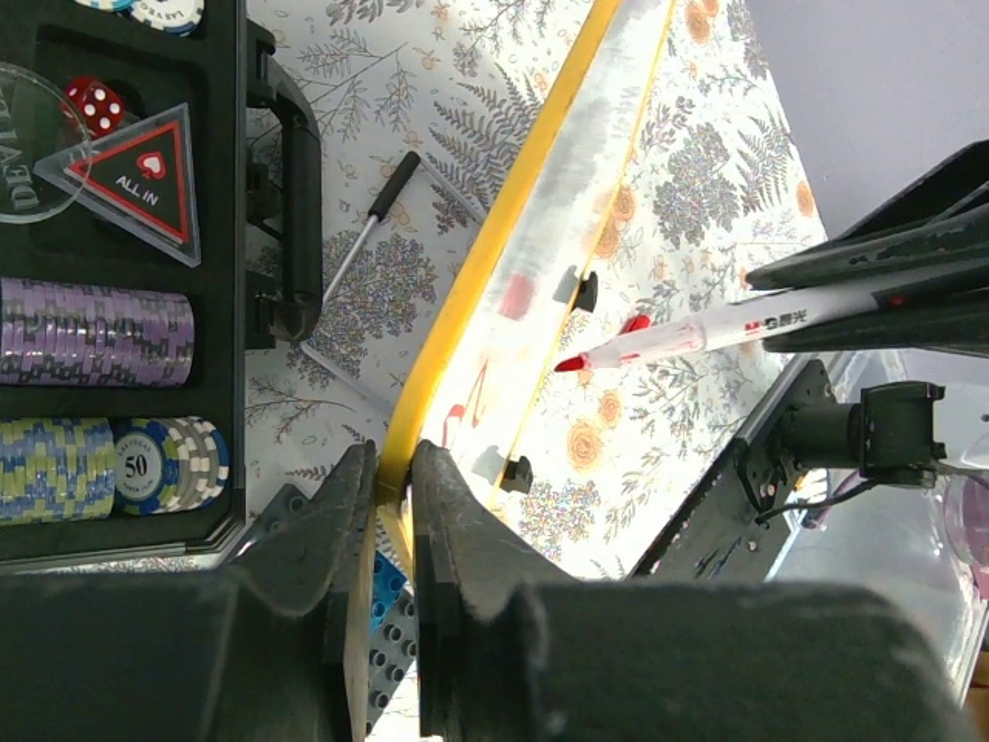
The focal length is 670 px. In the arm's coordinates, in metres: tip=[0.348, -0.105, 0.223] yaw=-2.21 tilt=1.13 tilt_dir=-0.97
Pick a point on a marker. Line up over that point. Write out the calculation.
Marker: at (770, 316)
Going straight down, the gripper lands at: (201, 469)
Offset right in the picture ≈ 0.074 m
Offset up in the picture ≈ 0.034 m
Picture right, in the arm's axes = (cos(yaw), sin(yaw)) = (cos(-2.21), sin(-2.21)) = (-0.597, -0.803)
Picture up, in the arm's axes = (-sin(yaw), cos(yaw)) = (0.803, -0.597)
Move = offset right × picture right + offset up × picture up = 0.074 × (-0.597, -0.803) + 0.034 × (0.803, -0.597) = (-0.017, -0.080) m
Target = tip + move = (0.348, -0.105) + (-0.017, -0.080) = (0.331, -0.185) m
Length of the move = √((-0.017)² + (-0.080)²) = 0.082 m
Lined up before the move (within 0.02 m)? 0.082 ≥ 0.02, so no
